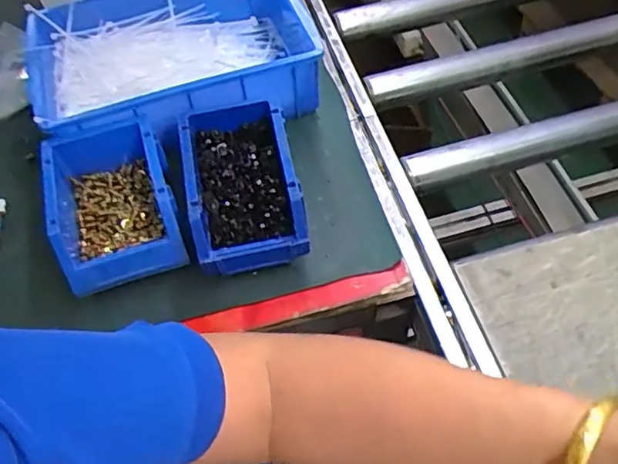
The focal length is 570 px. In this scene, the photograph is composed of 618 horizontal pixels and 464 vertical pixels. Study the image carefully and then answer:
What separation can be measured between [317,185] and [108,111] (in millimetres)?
215

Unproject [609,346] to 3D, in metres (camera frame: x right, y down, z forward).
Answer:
(0.261, 0.099, 0.499)

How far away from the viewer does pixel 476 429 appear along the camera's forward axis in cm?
28.2

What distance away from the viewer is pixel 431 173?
0.661 meters

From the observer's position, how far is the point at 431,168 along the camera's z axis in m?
0.661

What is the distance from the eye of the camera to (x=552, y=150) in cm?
67.1

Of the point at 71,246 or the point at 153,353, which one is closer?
the point at 153,353

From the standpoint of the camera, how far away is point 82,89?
0.610 m

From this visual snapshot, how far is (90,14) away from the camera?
0.678 m

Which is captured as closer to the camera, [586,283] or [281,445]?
[281,445]

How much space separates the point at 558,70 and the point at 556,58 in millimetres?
20

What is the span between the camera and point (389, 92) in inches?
29.62

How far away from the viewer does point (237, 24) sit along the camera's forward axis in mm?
719

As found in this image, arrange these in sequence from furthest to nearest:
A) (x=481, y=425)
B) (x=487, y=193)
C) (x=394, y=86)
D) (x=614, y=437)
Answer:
(x=487, y=193) > (x=394, y=86) > (x=481, y=425) > (x=614, y=437)

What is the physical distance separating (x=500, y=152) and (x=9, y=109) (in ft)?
1.844

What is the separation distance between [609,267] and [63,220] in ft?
1.686

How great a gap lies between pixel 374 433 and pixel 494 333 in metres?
0.247

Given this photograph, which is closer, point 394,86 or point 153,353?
point 153,353

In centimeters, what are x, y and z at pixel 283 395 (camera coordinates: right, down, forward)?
(-1.5, 9.4, 32.9)

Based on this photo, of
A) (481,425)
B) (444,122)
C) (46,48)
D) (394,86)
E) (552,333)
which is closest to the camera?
(481,425)

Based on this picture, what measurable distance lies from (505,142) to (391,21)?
284 mm

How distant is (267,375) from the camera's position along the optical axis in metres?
0.337

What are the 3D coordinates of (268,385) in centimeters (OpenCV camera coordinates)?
(-2.4, 9.0, 33.6)
